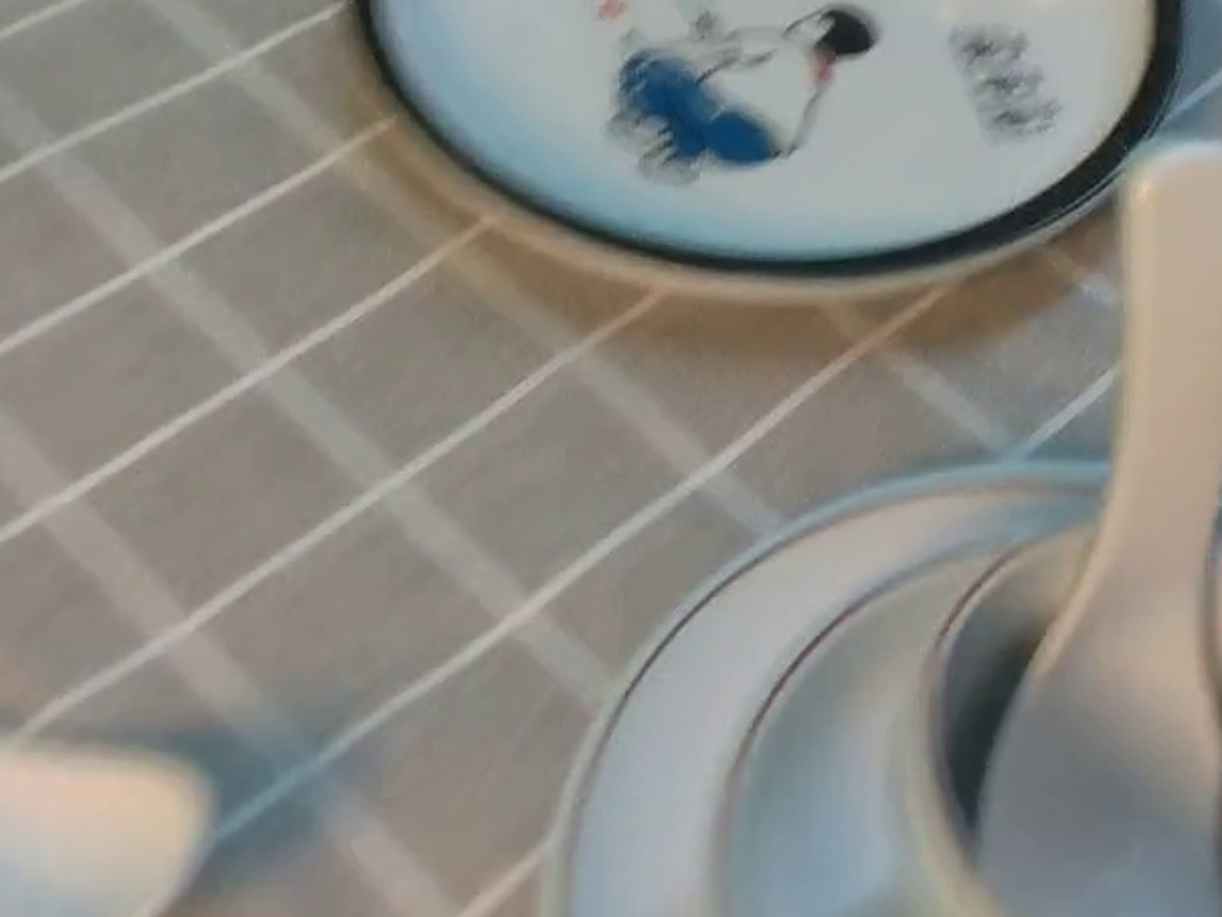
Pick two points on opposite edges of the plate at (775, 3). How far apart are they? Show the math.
Real size ≈ 18.9 cm
Opposite edges: (355, 10), (1180, 10)
Size in pixels = 1180 − 355 = 825 px
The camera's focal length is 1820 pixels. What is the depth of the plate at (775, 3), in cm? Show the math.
Depth = focal length × real size ÷ size in pixels = 1820 × 18.9 ÷ 825 = 41.7 cm
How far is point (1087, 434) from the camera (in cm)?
37.3
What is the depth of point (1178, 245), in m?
0.217
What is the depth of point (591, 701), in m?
0.332
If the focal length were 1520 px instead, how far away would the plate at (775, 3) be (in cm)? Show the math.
Depth = focal length × real size ÷ size in pixels = 1520 × 18.9 ÷ 825 = 34.8 cm
